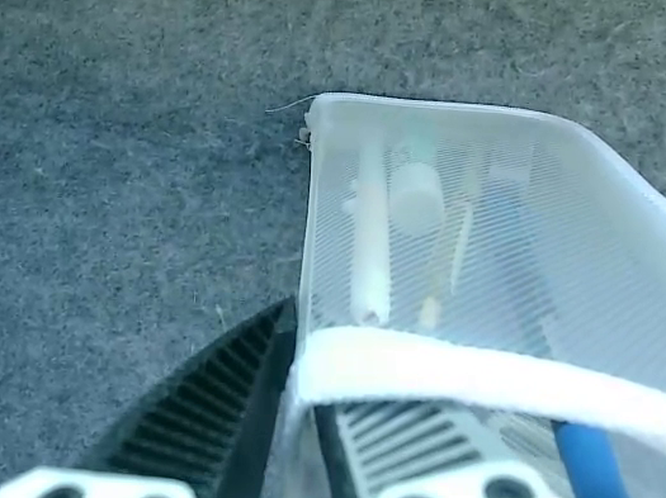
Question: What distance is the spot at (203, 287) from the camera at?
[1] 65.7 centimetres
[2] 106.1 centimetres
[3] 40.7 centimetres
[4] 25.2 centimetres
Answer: [4]

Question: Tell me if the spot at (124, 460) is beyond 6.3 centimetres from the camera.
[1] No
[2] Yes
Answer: [2]

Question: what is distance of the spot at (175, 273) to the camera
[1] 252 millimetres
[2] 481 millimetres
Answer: [1]

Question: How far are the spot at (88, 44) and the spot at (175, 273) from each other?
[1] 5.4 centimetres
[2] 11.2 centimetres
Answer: [2]

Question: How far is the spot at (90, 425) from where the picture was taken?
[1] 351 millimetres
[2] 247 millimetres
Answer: [2]

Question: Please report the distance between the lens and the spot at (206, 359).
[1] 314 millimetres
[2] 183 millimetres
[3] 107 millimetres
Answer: [3]

